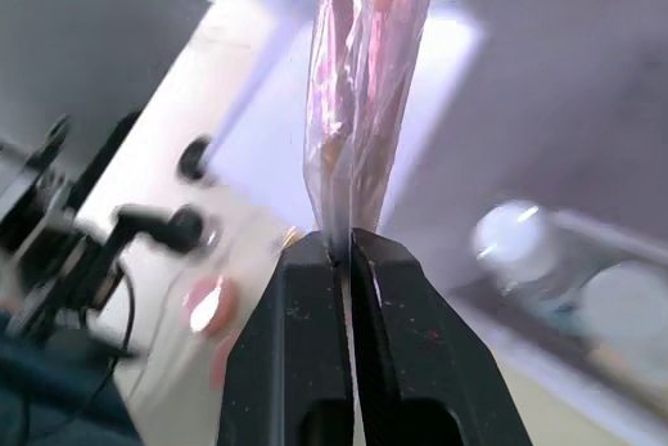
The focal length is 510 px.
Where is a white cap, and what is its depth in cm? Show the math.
Location: (513, 238)
Edge pixels: (497, 207), (534, 280)
Size in pixels = √((534 - 497)² + (280 - 207)²) = 82 px
Physical size ≈ 2.9 cm
Depth = focal length × physical size / size in pixels = 510 × 2.9 / 82 = 18.0 cm
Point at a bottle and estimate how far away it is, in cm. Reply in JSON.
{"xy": [538, 273], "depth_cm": 17.3}
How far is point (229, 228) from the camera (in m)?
0.493
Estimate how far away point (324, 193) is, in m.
0.094
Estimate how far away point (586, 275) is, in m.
0.174
